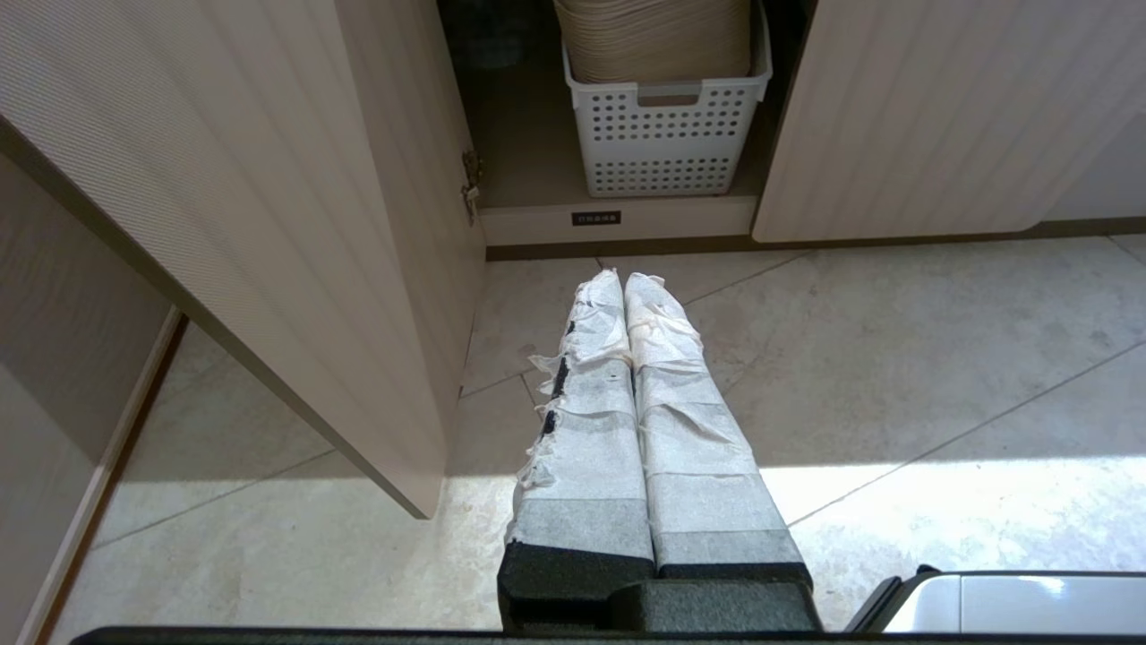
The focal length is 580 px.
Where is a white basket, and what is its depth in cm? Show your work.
Pixel: (658, 150)
Edge pixels: (578, 131), (764, 93)
Size in the image = sqrt((764 - 578)**2 + (131 - 93)**2) = 190 px
Real size ~ 24.5 cm
Distance from the camera = focal length * real size / size in the image = 580 * 24.5 / 190 = 74.8 cm
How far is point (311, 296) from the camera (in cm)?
41.6
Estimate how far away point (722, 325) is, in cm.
85.9
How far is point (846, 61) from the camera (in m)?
0.62
